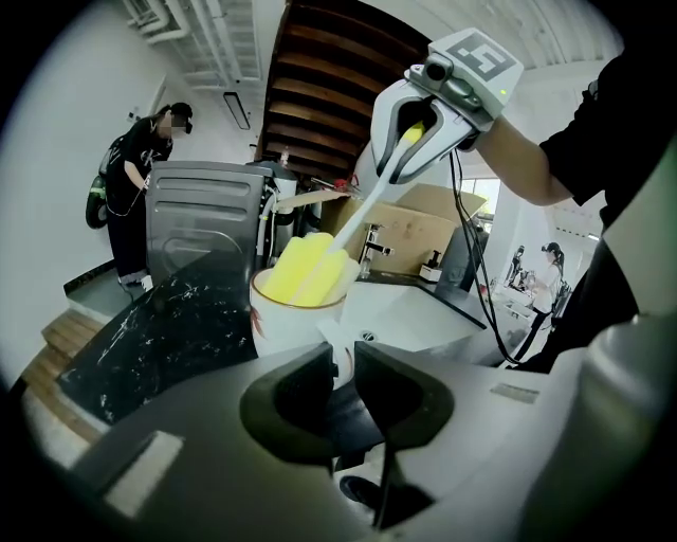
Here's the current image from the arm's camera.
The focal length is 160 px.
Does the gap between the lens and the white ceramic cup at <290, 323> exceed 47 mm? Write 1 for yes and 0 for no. 1
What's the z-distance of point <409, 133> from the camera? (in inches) 4.9 in
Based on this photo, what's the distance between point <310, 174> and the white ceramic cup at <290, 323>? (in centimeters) 257.8 cm
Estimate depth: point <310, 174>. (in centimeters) 218.9 cm
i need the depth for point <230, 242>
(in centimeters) 53.5 cm
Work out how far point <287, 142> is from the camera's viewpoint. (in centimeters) 173.0 cm
